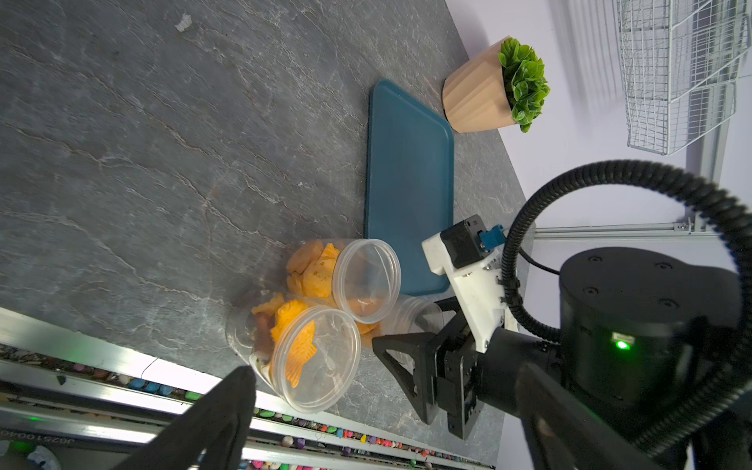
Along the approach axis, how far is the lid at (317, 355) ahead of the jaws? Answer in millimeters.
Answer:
~66 mm
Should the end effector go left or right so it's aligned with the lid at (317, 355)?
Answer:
left
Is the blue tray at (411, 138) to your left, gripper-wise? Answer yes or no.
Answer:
no
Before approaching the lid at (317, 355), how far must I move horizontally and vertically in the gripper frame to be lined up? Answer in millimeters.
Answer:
left by 43 mm and down by 67 mm
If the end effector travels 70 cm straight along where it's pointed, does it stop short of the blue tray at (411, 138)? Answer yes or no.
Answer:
no
